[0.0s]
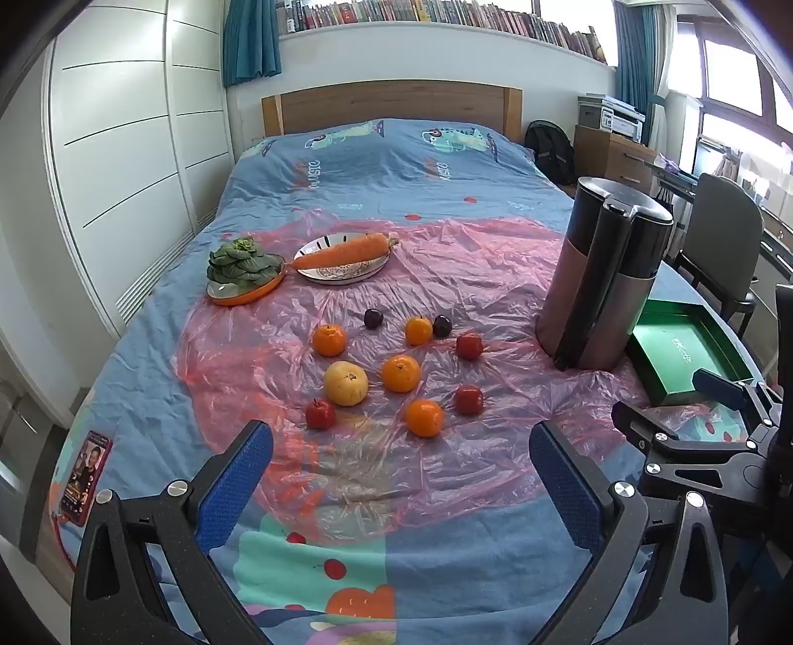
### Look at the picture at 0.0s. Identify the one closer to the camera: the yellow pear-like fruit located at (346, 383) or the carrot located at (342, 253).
the yellow pear-like fruit

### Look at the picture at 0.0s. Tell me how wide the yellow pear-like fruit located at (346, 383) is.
approx. 5.1 centimeters

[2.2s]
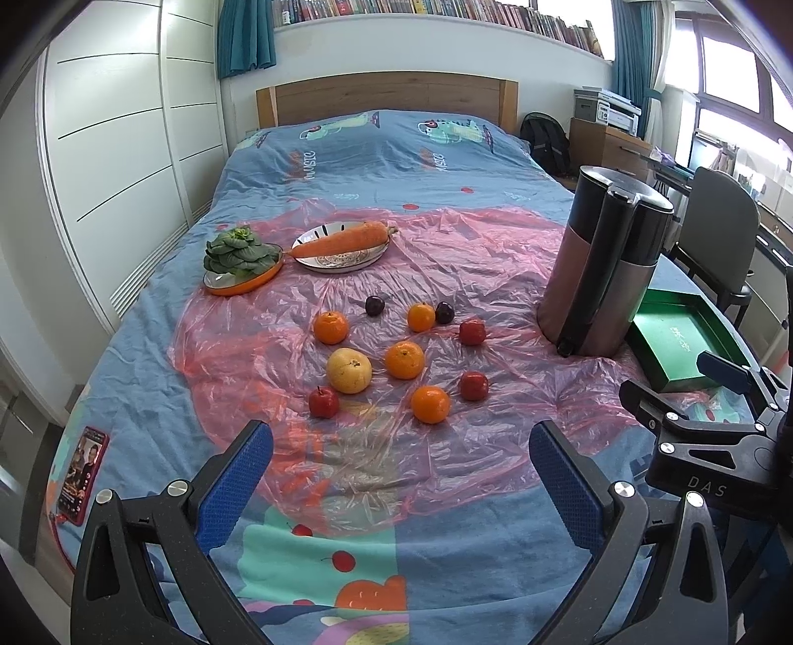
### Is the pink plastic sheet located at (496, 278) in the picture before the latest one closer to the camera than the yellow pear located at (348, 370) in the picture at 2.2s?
no

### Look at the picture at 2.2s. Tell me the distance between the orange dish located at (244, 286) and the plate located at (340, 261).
approx. 18.2 centimeters

